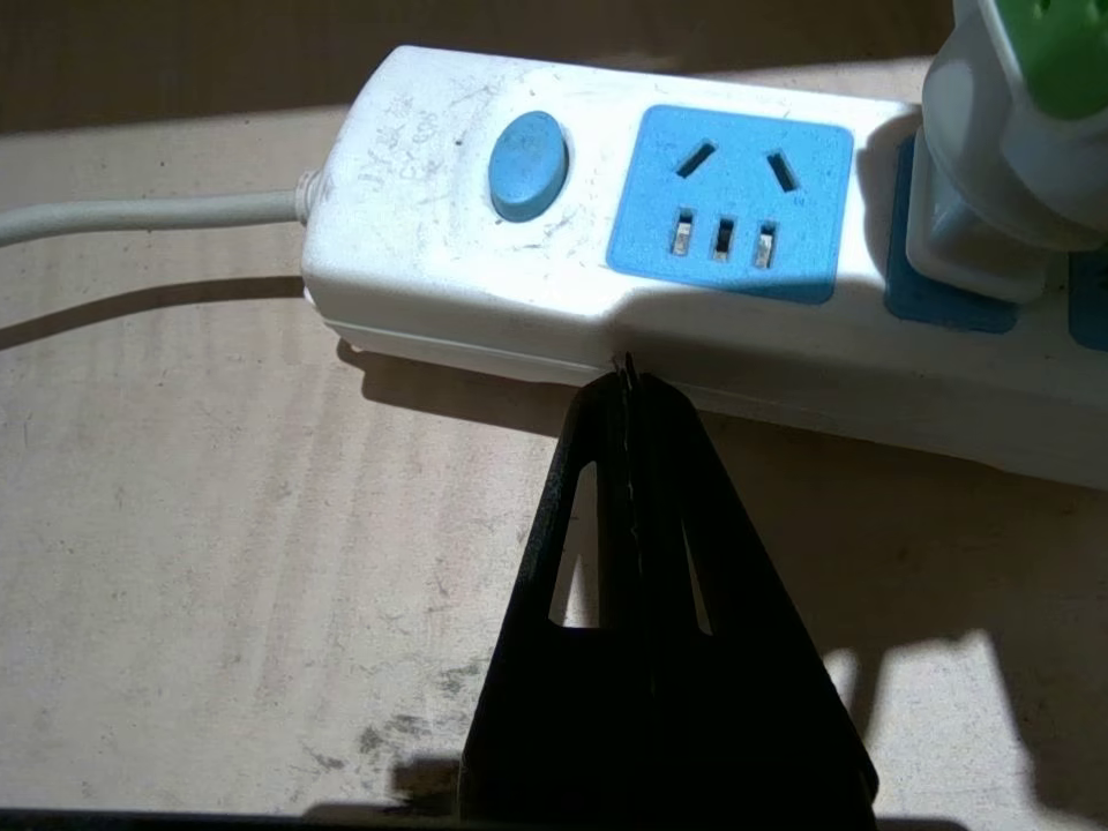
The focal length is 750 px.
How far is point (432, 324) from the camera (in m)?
0.131
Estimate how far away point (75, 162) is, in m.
0.195
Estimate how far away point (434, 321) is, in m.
0.130
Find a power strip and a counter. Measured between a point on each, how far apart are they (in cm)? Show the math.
Power strip: pixel (629, 232), depth ~ 11.9 cm
Counter: pixel (111, 519), depth ~ 15.3 cm
Difference across the image ~ 11.4 cm
Depth difference = 15.3 - 11.9 = 3.4 cm
Distance = sqrt(difference across the image**2 + depth difference**2) = sqrt(11.4**2 + 3.4**2) = 11.9 cm
